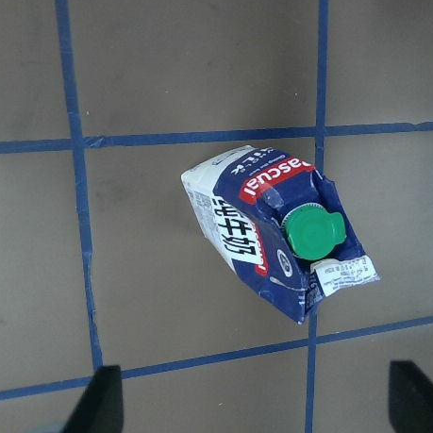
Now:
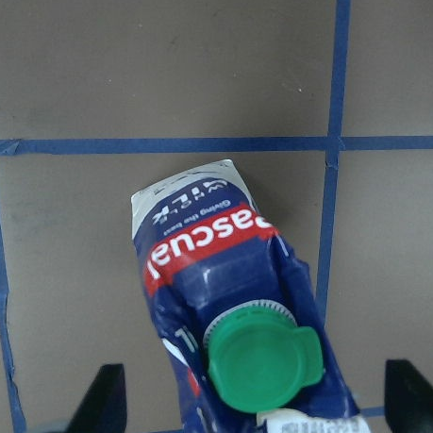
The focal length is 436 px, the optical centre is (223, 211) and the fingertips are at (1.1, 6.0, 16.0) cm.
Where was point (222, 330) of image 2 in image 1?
[293, 217]
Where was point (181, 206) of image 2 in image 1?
[252, 162]
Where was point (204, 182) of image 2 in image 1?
[260, 149]
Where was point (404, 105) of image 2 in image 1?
[366, 102]
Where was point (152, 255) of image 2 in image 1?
[247, 184]
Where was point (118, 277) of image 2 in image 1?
[172, 235]
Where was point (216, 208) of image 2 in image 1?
[277, 159]
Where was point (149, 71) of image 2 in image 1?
[193, 85]
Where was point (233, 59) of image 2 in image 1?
[250, 75]
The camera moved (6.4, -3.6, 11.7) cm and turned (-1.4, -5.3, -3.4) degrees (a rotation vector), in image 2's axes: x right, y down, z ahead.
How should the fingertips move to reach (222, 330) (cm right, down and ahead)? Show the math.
Match in image 1: (293, 217)
Lens distortion: small
Without the rotation = (293, 217) rotated by (1.4, 5.3, 3.4) degrees = (335, 212)
Disparity in y = 212 - 330 = -118 px
Pixels from centre = 212 - 211 = 1 px
Depth = (focal length * move down - pixels from centre * move ahead) / disparity = (436 * (-3.6) - 1 * 11.7) / (-118) = (-1569.6 - 11.7) / (-118) = -1581.3 / (-118) = 13.4 cm
Right of the camera = (x - centre x) * depth / focal length = (222 - 223) * 13.4 / 436 = 0.0 cm
Down from the camera = (y - centre y) * depth / focal length = (330 - 211) * 13.4 / 436 = 3.7 cm
Offset = (right, down, depth) - fingertips = (0.0, 3.7, 13.4) - (1.1, 6.0, 16.0) = (-1.1, -2.3, -2.6) cm
If I closed now, would that point be between the fingertips? no
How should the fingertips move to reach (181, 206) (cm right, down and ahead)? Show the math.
Match in image 1: (252, 162)
Lens distortion: small
Without the rotation = (252, 162) rotated by (1.4, 5.3, 3.4) degrees = (296, 154)
Disparity in x = 296 - 181 = 115 px
Pixels from centre = 296 - 223 = 73 px
Depth = (focal length * move right - pixels from centre * move ahead) / disparity = (436 * 6.4 - 73 * 11.7) / 115 = (2790.4 - 854.1) / 115 = 1936.3 / 115 = 16.8 cm
Right of the camera = (x - centre x) * depth / focal length = (181 - 223) * 16.8 / 436 = -1.6 cm
Down from the camera = (y - centre y) * depth / focal length = (206 - 211) * 16.8 / 436 = -0.2 cm
Offset = (right, down, depth) - fingertips = (-1.6, -0.2, 16.8) - (1.1, 6.0, 16.0) = (-2.7, -6.2, 0.8) cm
If I closed now, would that point be between the fingertips? no
